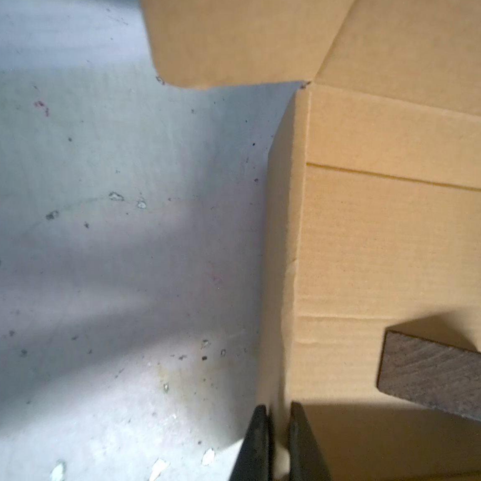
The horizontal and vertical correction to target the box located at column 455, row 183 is 11.1cm right and 4.7cm up.
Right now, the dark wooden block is 12.1cm from the gripper tips.
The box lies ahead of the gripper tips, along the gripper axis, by 10.8cm.
